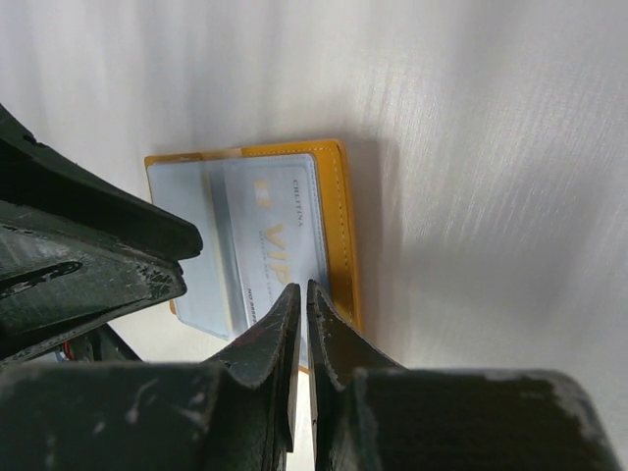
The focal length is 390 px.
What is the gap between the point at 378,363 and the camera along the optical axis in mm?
77

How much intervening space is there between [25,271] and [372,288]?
4.89 inches

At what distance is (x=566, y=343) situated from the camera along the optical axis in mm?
111

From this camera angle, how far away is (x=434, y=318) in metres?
0.137

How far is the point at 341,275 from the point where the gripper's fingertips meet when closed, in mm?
16

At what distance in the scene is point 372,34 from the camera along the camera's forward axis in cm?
12.8

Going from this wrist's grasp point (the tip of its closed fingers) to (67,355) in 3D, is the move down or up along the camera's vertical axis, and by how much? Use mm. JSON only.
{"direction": "down", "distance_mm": 114}

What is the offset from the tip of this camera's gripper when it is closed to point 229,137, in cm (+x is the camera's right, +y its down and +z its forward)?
(-3.7, -6.9, 3.7)

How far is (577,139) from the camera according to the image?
0.098m

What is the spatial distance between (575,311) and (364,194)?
0.076 meters

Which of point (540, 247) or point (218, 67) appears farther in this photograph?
point (218, 67)

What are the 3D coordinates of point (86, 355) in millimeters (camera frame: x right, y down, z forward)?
(-235, 121, 393)

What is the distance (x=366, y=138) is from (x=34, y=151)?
0.133m

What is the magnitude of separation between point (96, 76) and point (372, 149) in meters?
0.224

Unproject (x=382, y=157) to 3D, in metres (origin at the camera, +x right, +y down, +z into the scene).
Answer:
(0.024, -0.029, 0.136)

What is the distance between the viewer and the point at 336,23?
13.5 cm

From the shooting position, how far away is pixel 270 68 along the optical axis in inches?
6.28

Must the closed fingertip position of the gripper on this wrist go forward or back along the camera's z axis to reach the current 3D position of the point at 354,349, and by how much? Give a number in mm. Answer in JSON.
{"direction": "back", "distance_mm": 64}

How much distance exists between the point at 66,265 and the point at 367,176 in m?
0.110

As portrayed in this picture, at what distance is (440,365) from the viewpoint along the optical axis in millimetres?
140

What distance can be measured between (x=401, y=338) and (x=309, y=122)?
0.302ft

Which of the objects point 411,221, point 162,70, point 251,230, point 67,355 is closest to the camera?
point 411,221

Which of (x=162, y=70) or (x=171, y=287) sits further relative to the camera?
(x=162, y=70)

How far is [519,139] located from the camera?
0.107 meters

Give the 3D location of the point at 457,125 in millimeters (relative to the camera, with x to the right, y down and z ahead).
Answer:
(44, -35, 117)

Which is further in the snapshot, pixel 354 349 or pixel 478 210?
pixel 478 210

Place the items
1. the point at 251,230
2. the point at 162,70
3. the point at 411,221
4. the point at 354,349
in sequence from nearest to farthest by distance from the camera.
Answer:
the point at 354,349 → the point at 411,221 → the point at 251,230 → the point at 162,70
